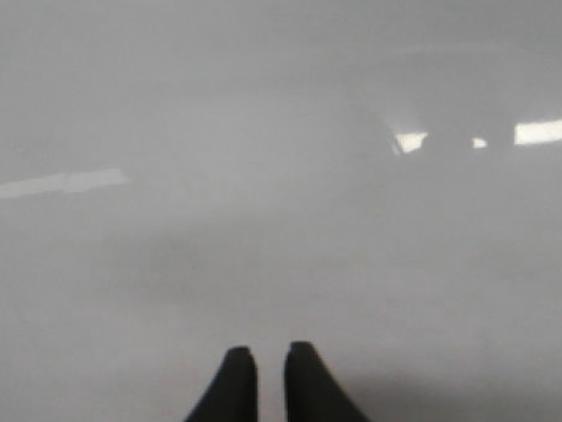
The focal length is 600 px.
Question: The point at (370, 414) is less than 4 centimetres from camera, true?
Answer: Nope

Question: What's the z-distance of the point at (338, 327) from the camera? No need to be exact. Write numbers in words.
Answer: Eighteen centimetres

Question: How far does the point at (488, 195) sit from the point at (370, 414)? No need to be exact. Write numbers in words.
Answer: Nine centimetres

Question: Straight-line distance, the point at (134, 165) to the point at (338, 327)? No need to be exact. Write numbers in words.
Answer: Eight centimetres

Question: The point at (0, 239) from the point at (415, 268), distance? No need to be exact. Write numbers in words.
Answer: Fourteen centimetres

Question: What's the z-distance of the point at (488, 195) from the camera? No need to be exact. Write numbers in words.
Answer: Sixteen centimetres

Question: Tell me the distance from the viewpoint to the point at (247, 251). No need to be exact. Write numbers in words.
Answer: Eighteen centimetres

